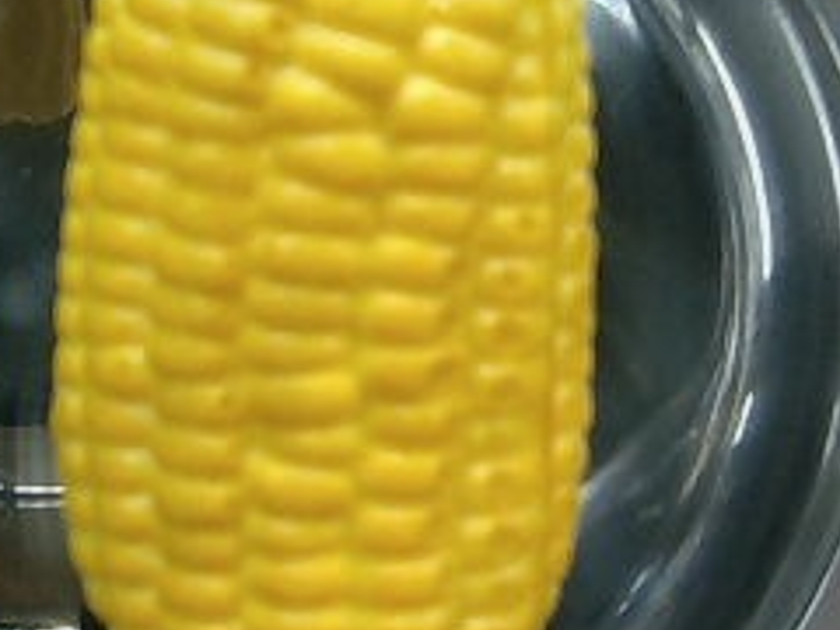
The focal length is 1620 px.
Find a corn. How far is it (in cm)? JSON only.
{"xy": [323, 306], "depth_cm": 13.4}
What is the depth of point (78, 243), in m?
0.145
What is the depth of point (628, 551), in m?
0.285
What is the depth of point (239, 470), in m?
0.138
